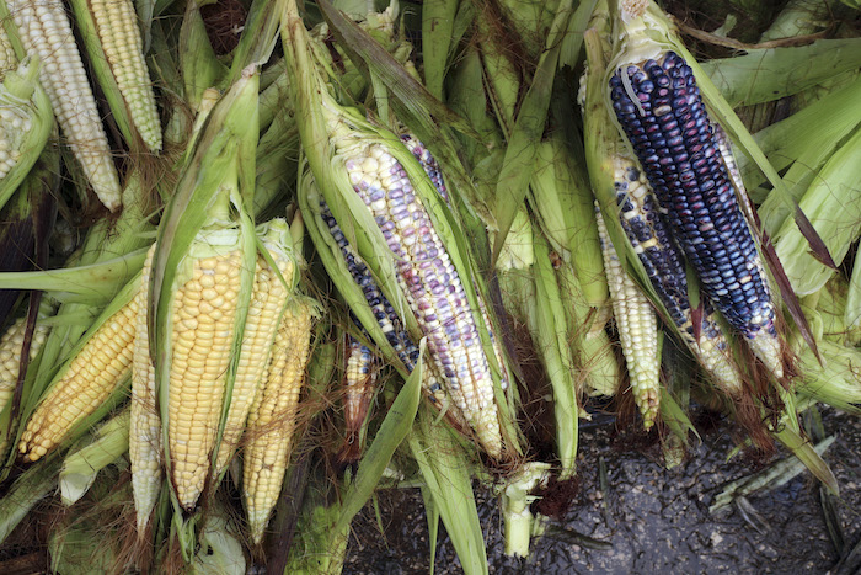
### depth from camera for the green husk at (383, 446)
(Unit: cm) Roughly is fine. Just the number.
36

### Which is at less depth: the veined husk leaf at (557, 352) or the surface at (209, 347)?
surface at (209, 347)

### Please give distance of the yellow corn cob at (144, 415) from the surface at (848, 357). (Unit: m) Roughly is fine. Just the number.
0.41

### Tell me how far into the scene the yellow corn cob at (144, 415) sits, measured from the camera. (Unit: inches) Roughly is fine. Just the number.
14

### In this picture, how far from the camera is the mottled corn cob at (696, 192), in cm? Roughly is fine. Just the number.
36

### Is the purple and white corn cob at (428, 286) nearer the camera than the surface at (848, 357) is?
Yes

